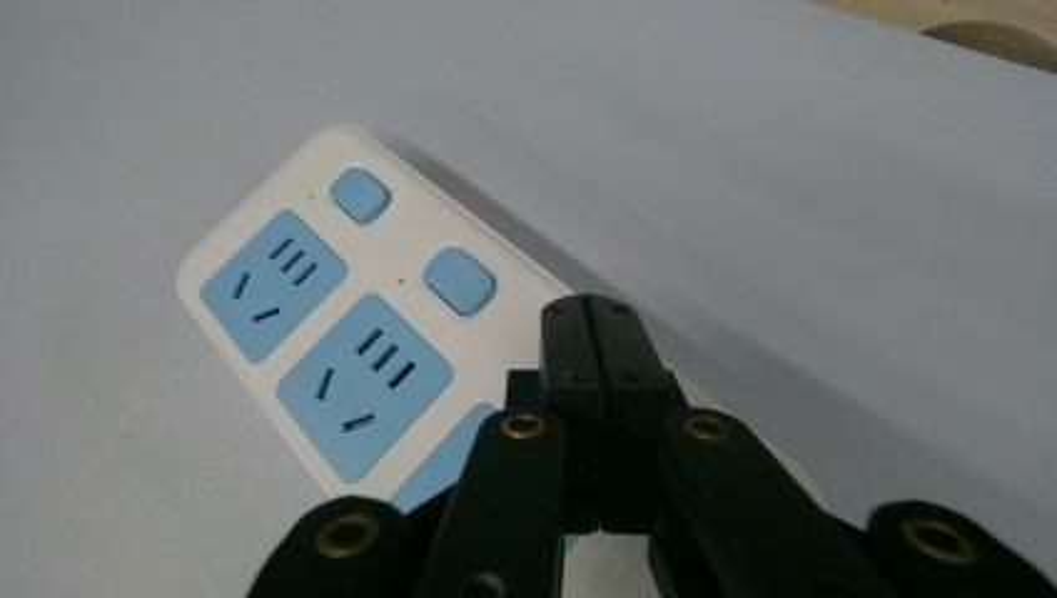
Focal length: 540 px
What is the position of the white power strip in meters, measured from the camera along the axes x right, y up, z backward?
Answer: (-0.040, 0.000, -0.135)
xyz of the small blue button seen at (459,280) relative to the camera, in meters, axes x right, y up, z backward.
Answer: (-0.016, 0.004, -0.130)
